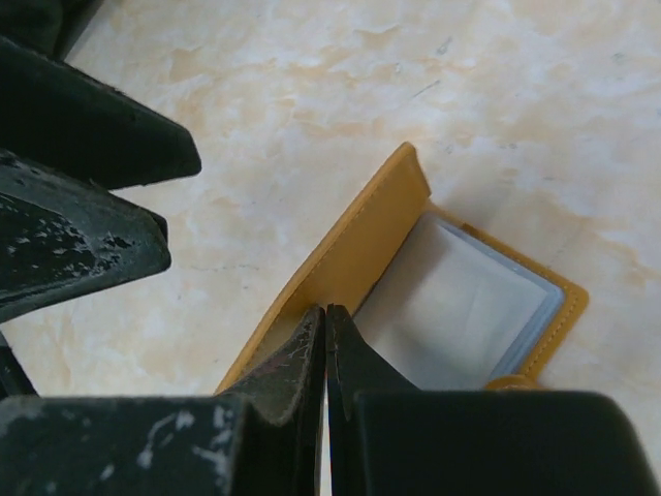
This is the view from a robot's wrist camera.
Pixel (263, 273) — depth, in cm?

24.2 centimetres.

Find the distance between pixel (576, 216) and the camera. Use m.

0.178 metres.

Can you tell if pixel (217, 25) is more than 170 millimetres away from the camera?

Yes.

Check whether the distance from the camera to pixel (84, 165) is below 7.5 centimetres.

No.

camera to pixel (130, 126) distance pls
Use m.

0.121 metres.

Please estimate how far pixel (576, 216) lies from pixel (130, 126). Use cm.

16.5 centimetres.

